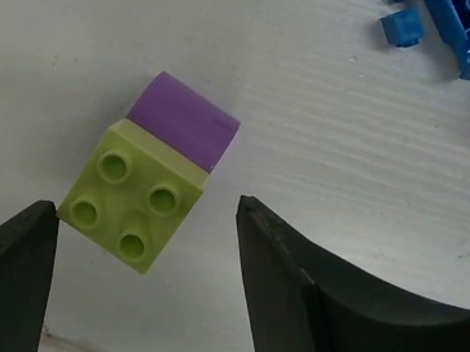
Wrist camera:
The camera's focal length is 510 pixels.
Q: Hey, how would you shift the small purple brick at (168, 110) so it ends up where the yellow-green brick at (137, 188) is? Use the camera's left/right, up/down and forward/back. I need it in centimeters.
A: left: 0.9cm; down: 2.2cm; back: 1.4cm
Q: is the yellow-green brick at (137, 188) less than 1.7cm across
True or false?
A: false
